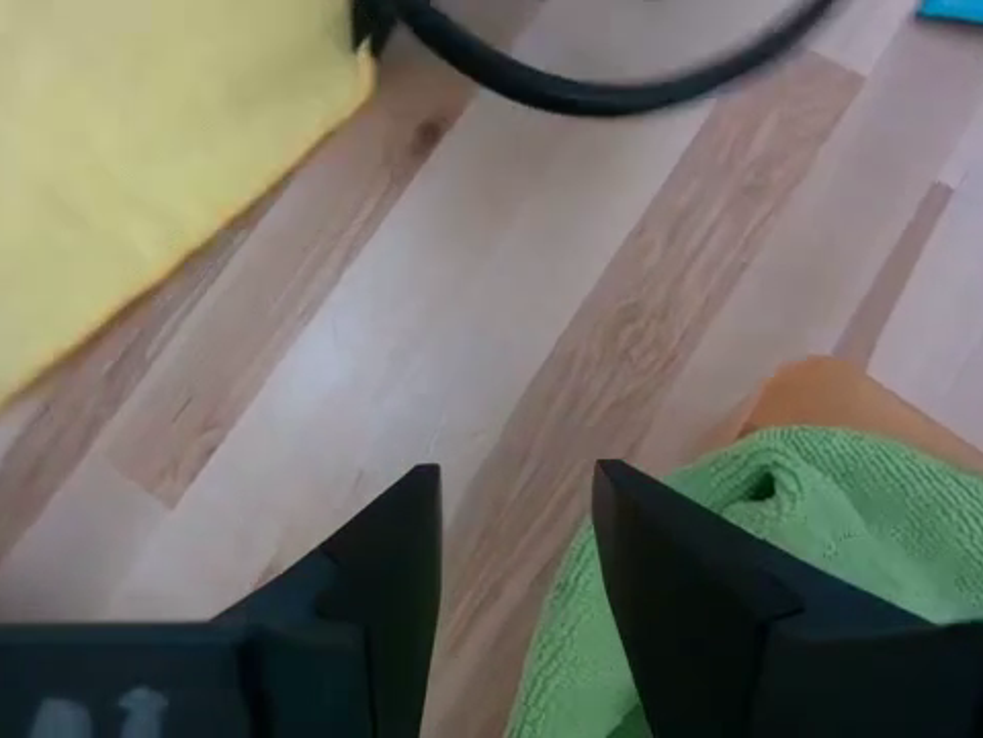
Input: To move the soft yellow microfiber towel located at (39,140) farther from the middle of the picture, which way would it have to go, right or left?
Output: Left
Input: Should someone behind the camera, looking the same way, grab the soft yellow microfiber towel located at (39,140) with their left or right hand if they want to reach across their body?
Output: Right
